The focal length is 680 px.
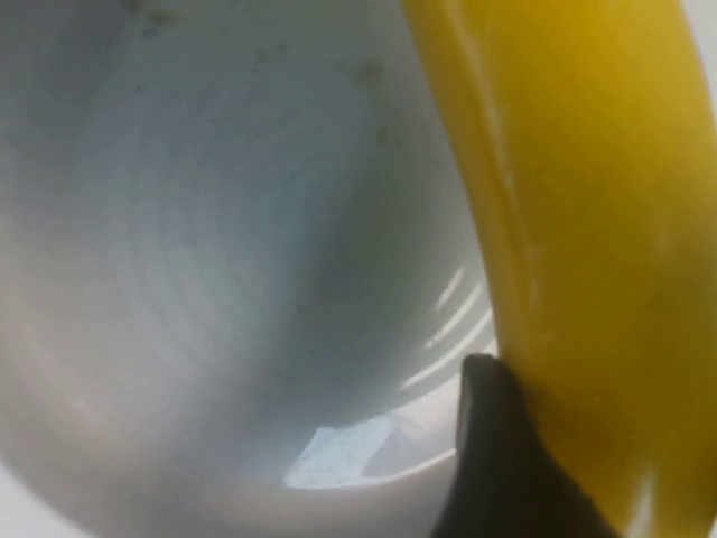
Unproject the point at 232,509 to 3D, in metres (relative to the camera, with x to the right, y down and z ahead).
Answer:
(-0.034, 0.062, 0.188)

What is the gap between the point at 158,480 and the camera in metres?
0.181

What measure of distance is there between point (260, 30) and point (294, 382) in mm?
92

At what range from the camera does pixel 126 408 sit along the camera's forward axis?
181 millimetres

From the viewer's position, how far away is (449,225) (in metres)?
0.189

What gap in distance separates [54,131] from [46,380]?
0.062 metres

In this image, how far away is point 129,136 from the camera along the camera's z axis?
16.8cm

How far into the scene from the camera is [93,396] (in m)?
0.178

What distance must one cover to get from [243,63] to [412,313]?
0.262 ft

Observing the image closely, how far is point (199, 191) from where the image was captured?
174 mm

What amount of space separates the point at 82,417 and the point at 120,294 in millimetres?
33

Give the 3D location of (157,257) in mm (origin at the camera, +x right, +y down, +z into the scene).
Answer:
(-51, -7, 175)

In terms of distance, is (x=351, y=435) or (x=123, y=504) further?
(x=351, y=435)

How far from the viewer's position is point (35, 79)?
0.530 ft

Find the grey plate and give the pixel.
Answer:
[225,258]

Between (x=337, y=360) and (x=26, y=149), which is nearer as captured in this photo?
(x=26, y=149)

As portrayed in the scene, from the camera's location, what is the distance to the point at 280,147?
17.6 cm
